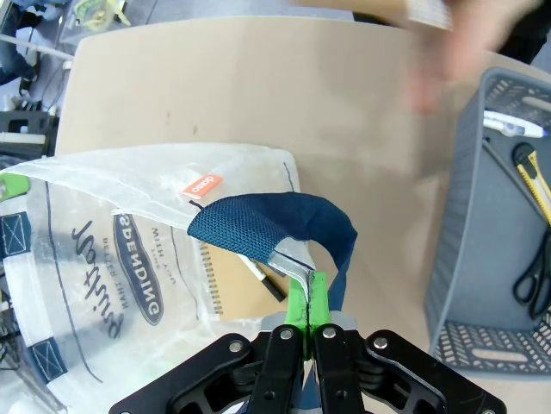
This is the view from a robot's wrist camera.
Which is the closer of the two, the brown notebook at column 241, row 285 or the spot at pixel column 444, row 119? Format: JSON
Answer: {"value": "spot at pixel column 444, row 119"}
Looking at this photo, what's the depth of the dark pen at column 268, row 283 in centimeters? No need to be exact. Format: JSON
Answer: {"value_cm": 31}
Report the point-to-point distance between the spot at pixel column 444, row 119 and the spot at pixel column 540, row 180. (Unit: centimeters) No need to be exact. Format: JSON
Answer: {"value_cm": 11}
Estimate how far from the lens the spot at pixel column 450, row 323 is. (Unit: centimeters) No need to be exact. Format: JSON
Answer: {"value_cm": 25}
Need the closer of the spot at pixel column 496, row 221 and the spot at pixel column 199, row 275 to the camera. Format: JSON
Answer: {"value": "spot at pixel column 496, row 221"}
